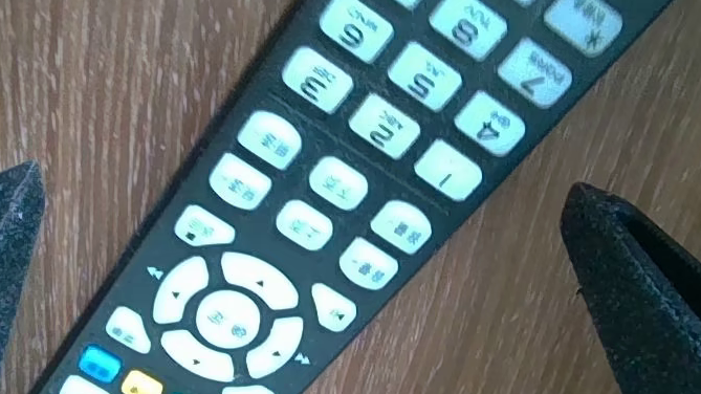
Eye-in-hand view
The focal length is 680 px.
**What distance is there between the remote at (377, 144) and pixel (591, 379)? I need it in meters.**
~0.092 m

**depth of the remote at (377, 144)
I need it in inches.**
4.7 in or so.

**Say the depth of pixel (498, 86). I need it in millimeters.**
The camera is 114 mm from pixel (498, 86).

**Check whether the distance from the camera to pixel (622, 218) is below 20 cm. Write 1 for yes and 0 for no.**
1

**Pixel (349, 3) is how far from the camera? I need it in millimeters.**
109 mm or so.

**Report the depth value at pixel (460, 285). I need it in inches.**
Its depth is about 6.2 in.

